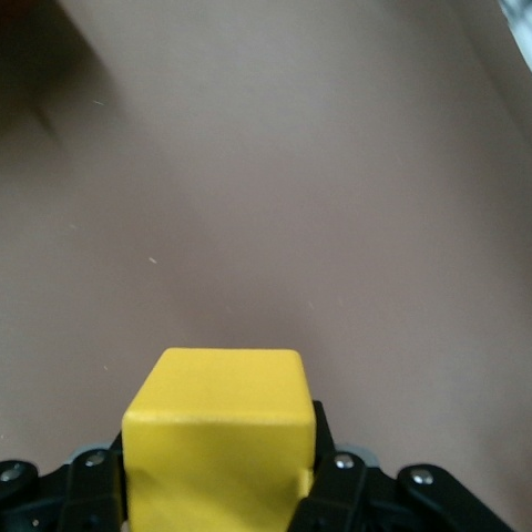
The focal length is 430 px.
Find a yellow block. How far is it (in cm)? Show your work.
Pixel: (218, 426)
Edge pixels: (123, 440), (314, 440)
Apparent span = 314 − 123 = 191 px
Physical span ≈ 5.2 cm
Depth = focal length × physical span / apparent span = 430 × 5.2 / 191 = 11.7 cm
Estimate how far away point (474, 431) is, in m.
0.51
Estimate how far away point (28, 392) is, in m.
0.54
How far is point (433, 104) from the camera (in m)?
0.46
